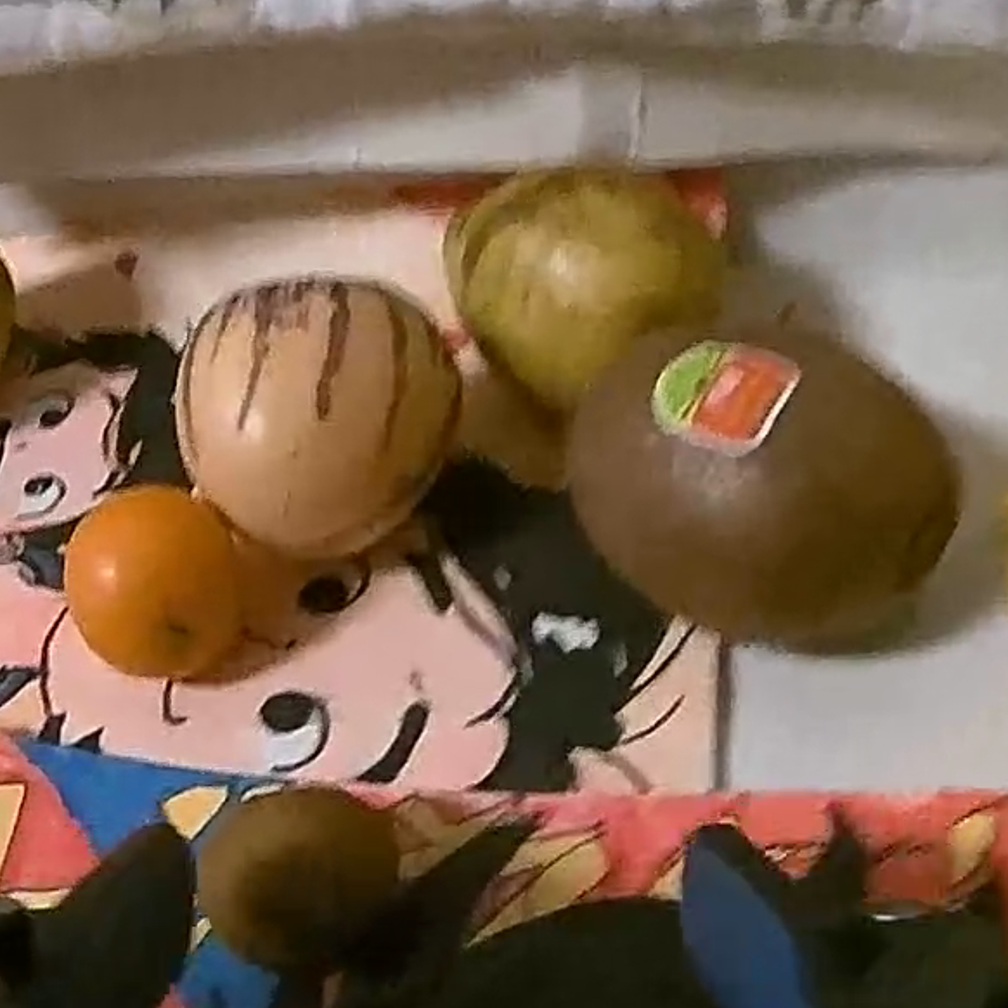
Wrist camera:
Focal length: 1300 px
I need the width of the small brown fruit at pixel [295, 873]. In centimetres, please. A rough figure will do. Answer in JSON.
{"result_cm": 3}

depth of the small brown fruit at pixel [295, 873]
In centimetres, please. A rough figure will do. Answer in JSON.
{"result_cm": 18}

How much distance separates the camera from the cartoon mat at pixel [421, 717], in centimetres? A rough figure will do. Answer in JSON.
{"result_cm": 22}

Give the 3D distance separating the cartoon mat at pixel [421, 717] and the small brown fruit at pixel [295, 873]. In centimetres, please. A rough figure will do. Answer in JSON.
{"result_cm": 5}

